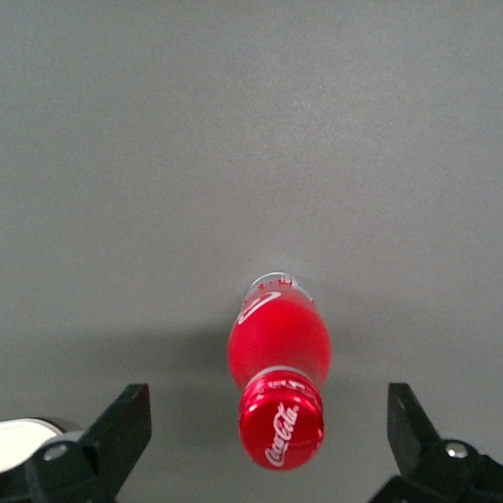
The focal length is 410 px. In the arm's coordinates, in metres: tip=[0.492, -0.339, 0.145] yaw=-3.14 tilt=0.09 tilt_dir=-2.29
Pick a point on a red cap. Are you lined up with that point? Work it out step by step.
Red cap: pixel (281, 427)
Spot straight below the gripper: (264, 390)
Error right in the picture ≈ 0.005 m
Error up in the picture ≈ 0.006 m (as if seen from straight overhead; perspective puts the point's pixel below the landing spot)
Picture right, in the arm's axes = (cos(yaw), sin(yaw)) = (cos(-3.14), sin(-3.14)) = (-1.000, -0.002)
Picture up, in the arm's axes = (-sin(yaw), cos(yaw)) = (0.002, -1.000)
Move = error right × picture right + error up × picture up = 0.005 × (-1.000, -0.002) + 0.006 × (0.002, -1.000) = (-0.005, -0.006) m
Target = tip + move = (0.492, -0.339) + (-0.005, -0.006) = (0.487, -0.345) m
Length of the move = √((-0.005)² + (-0.006)²) = 0.008 m
Lined up (within 0.02 m)? 0.008 < 0.02, so yes
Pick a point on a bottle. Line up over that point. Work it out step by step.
Bottle: pixel (279, 353)
Spot straight below the gripper: (264, 390)
Error right in the picture ≈ 0.006 m
Error up in the picture ≈ 0.015 m
Picture right, in the arm's axes = (cos(yaw), sin(yaw)) = (cos(-3.14), sin(-3.14)) = (-1.000, -0.002)
Picture up, in the arm's axes = (-sin(yaw), cos(yaw)) = (0.002, -1.000)
Move = error right × picture right + error up × picture up = 0.006 × (-1.000, -0.002) + 0.015 × (0.002, -1.000) = (-0.006, -0.015) m
Target = tip + move = (0.492, -0.339) + (-0.006, -0.015) = (0.486, -0.354) m
Length of the move = √((-0.006)² + (-0.015)²) = 0.016 m
Lined up to begin with (within 0.02 m)? 0.016 < 0.02, so yes
